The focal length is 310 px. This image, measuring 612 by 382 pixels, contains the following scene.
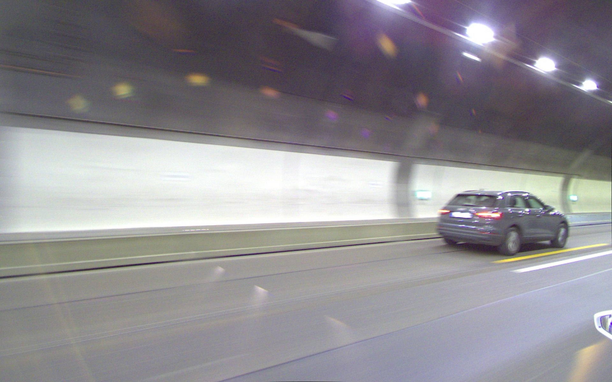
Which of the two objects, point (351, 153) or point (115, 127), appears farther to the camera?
point (351, 153)

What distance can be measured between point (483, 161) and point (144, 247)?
20.8 m

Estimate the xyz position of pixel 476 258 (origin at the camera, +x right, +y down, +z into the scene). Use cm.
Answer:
(378, 142, 706)

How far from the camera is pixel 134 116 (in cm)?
1017

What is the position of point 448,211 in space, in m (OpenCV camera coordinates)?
(3.14, 0.40, 7.06)

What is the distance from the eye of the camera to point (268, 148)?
12932 mm

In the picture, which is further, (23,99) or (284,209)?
(284,209)

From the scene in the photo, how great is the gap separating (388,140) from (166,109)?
402 inches

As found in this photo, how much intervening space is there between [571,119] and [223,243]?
81.5 feet

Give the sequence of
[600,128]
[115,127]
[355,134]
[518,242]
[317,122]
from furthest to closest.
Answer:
[600,128]
[355,134]
[317,122]
[115,127]
[518,242]

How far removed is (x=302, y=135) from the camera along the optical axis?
13.4 meters

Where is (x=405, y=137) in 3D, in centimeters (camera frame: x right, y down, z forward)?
(504, -277, 1622)

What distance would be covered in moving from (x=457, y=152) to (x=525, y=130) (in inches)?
216

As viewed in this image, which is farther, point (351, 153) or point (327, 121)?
point (351, 153)

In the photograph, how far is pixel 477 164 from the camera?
20.4 m

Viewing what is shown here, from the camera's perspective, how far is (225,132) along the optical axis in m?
11.8

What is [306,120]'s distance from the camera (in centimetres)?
1309

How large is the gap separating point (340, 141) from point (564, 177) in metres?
24.2

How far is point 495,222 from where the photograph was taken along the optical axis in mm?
7364

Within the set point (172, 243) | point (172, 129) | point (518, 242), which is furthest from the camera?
point (172, 129)

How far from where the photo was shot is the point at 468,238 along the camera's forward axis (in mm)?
6925

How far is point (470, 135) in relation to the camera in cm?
1829

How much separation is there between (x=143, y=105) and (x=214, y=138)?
251cm
